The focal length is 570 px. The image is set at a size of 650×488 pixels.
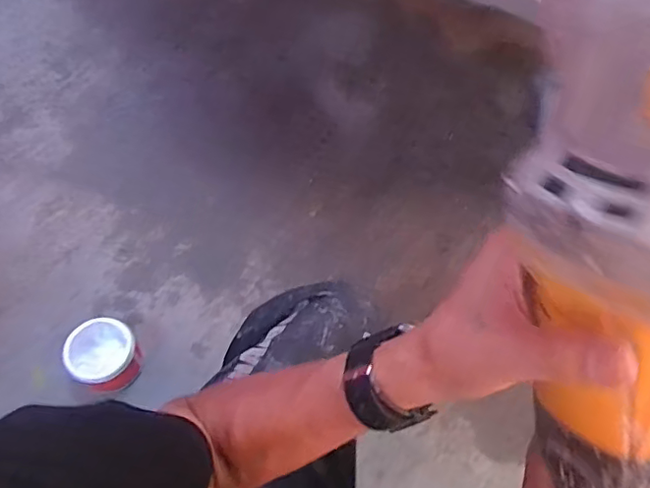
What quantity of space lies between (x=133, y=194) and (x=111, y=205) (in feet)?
0.151

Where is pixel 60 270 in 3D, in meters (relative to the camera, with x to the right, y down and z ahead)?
(-0.487, 0.048, 1.051)

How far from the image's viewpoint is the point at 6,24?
1351 millimetres

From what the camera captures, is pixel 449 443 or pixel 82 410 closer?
pixel 82 410

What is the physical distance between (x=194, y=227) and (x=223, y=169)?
0.146 m

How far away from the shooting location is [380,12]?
52.97 inches

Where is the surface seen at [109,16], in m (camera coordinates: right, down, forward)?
(-0.503, -0.532, 1.330)

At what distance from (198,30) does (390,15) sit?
455 mm

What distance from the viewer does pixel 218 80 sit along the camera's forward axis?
4.200 ft

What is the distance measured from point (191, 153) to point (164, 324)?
0.385 metres

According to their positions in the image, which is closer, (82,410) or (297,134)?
(82,410)

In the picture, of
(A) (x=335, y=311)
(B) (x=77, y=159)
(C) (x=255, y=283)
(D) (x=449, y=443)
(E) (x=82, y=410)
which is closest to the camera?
(E) (x=82, y=410)

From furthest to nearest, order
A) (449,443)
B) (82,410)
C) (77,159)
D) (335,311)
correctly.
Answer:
(77,159)
(449,443)
(335,311)
(82,410)

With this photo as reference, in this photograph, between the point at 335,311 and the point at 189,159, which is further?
the point at 189,159

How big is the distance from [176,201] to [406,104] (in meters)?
0.542

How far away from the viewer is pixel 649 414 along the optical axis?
0.262 meters

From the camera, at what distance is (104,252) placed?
1.076 meters

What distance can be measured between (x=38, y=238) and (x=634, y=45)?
3.612 ft

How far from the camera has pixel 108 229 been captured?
43.11 inches

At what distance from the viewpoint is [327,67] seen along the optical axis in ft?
4.312

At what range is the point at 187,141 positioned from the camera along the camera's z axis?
3.976 ft

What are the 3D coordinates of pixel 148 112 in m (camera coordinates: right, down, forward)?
(-0.381, -0.284, 1.229)

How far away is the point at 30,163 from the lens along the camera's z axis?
45.45 inches
